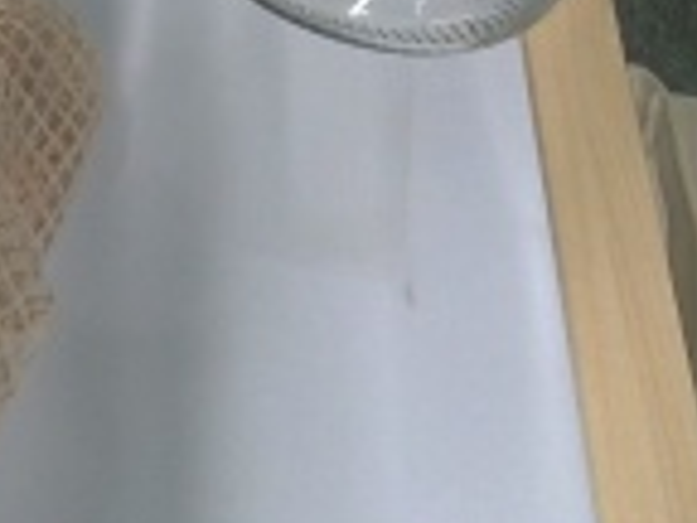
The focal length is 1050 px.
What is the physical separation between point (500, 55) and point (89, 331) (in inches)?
5.45

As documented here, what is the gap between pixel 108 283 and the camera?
23.9cm

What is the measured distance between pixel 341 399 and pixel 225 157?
6.7cm

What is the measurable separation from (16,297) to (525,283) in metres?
0.122

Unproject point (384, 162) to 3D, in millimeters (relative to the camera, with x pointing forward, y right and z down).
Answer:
(271, 8, -26)

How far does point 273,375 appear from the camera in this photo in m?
0.239

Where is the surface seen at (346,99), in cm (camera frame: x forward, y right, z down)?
(27.7, -0.1, -4.3)

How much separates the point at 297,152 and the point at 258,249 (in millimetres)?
30

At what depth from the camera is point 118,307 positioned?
0.237 metres

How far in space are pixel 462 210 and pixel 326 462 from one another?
0.075m

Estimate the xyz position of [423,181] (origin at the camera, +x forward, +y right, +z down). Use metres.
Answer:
(0.271, 0.018, -0.021)

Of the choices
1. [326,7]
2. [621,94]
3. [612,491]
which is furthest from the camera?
[621,94]

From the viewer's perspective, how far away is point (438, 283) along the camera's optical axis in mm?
259

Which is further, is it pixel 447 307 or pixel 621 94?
pixel 621 94

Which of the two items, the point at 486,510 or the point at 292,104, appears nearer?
the point at 486,510

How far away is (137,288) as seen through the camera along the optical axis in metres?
0.240

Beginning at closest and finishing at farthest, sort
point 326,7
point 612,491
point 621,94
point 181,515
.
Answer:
point 326,7
point 181,515
point 612,491
point 621,94

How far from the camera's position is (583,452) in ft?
0.816

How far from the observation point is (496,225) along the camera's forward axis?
0.886 ft

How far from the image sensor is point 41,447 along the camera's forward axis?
0.721 ft

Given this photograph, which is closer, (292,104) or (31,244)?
(31,244)

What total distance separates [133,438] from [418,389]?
0.065 m

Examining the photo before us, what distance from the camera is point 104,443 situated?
223 millimetres
